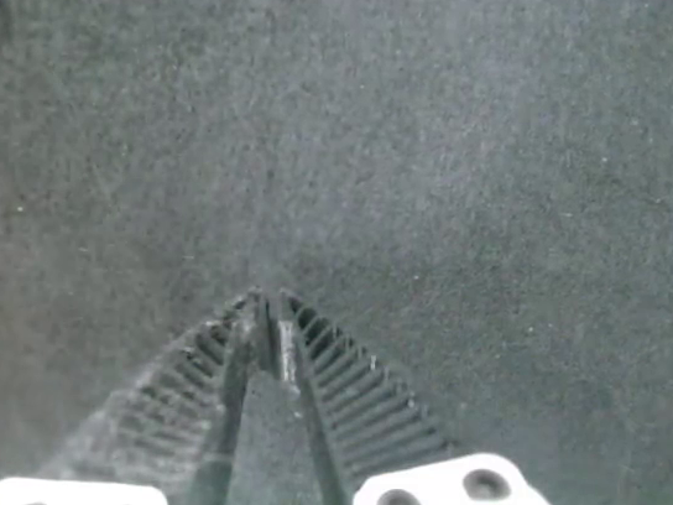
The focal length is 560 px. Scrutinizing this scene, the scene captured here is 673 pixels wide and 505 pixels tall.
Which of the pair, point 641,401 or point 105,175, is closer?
point 105,175

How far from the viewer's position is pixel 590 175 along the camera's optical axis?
144 millimetres

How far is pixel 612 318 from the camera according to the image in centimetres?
14.8

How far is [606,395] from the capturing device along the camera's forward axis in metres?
0.151

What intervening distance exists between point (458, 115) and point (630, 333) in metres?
0.072

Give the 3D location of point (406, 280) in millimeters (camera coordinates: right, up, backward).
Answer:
(17, -7, -142)

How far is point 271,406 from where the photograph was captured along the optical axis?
140 mm

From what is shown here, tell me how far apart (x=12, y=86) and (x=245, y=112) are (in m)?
0.054

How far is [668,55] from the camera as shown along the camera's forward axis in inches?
5.61

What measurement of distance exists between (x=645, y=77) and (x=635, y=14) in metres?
0.016

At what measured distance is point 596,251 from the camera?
5.76 inches

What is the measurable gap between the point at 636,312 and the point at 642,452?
0.123 feet

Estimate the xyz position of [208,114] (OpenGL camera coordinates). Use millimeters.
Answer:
(-31, 33, -132)

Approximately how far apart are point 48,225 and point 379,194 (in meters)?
0.080

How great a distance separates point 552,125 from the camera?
14.2 centimetres

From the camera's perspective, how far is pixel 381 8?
0.134 meters

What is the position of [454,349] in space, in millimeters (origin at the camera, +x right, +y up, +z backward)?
(30, -25, -145)

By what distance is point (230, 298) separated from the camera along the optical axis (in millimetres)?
137

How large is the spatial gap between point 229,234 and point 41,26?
0.064 m
